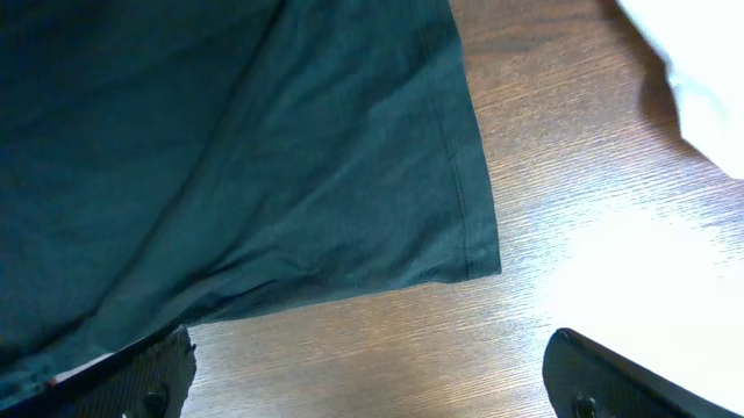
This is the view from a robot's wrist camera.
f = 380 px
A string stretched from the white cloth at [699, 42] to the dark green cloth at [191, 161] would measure 331mm.
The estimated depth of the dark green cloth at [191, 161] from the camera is 284mm.
